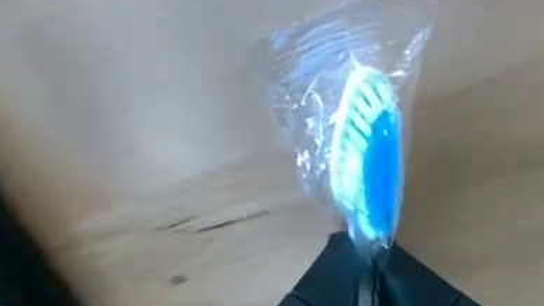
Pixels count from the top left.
**In this picture, how far from the camera is the wrapped blue toothbrush at pixel (x=367, y=174)?**
9cm

**What's the range from the camera to pixel (x=543, y=129)?**
8cm

**How much more distant than pixel (x=316, y=93) is pixel (x=202, y=299)?**
3cm

